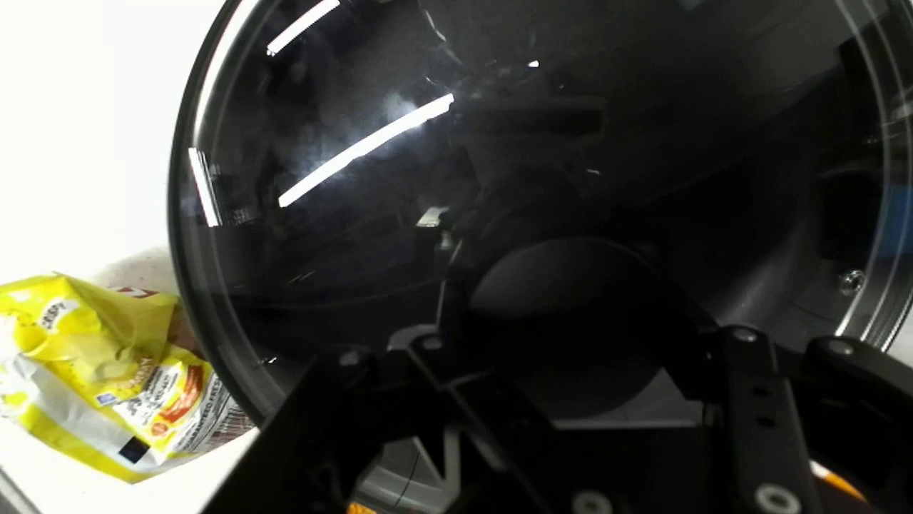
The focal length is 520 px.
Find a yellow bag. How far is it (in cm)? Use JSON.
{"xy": [107, 372], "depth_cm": 22.3}
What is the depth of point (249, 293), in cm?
20.6
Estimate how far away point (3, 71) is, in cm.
24.0
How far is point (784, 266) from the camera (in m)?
0.23
